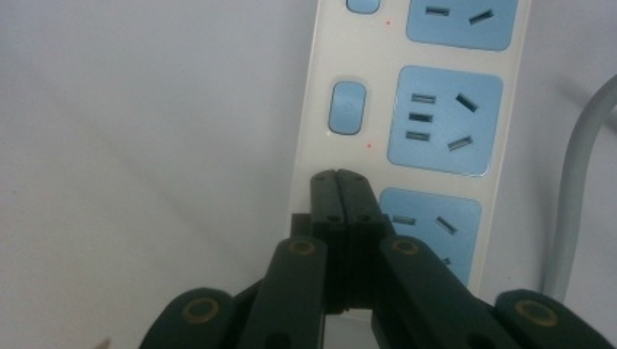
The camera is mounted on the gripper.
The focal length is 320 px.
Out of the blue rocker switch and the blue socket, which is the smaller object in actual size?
blue rocker switch
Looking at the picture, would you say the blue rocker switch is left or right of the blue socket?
left
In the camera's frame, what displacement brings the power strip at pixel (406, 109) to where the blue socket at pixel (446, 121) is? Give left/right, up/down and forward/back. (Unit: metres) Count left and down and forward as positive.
(-0.013, 0.004, -0.001)
